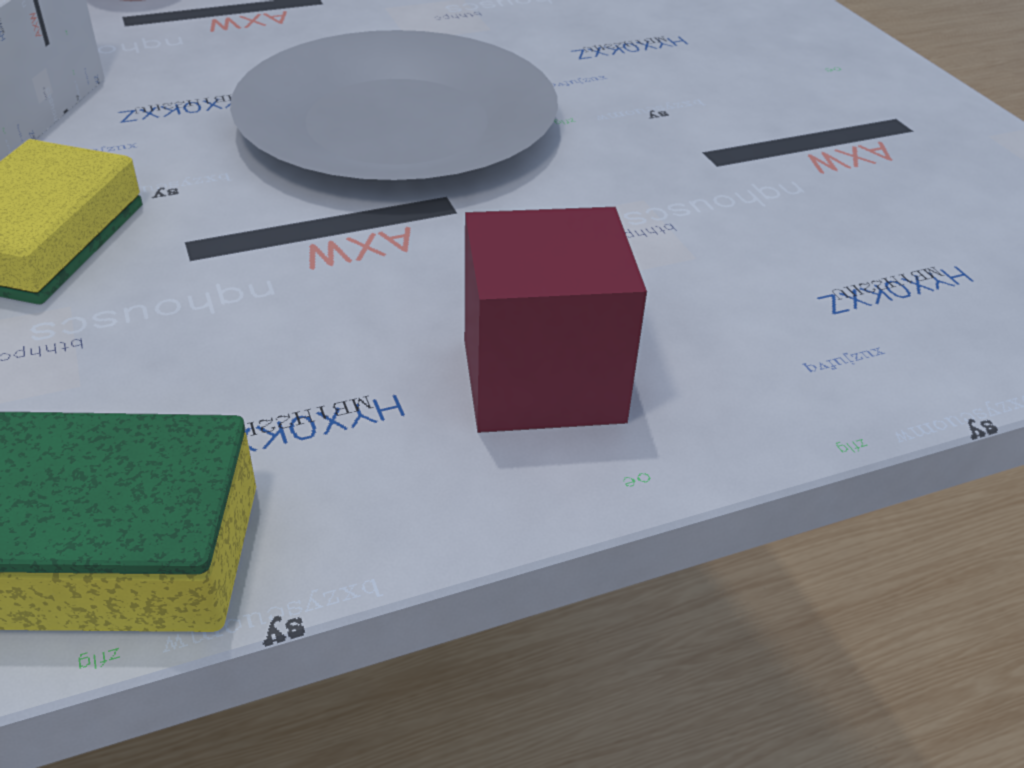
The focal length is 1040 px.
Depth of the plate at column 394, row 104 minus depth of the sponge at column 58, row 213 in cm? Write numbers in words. Fourteen centimetres.
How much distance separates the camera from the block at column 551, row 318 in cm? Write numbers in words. Thirty-seven centimetres.
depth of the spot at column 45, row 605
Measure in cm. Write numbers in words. Thirty-two centimetres.
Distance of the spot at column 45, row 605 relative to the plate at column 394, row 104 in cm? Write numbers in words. Thirty-seven centimetres.
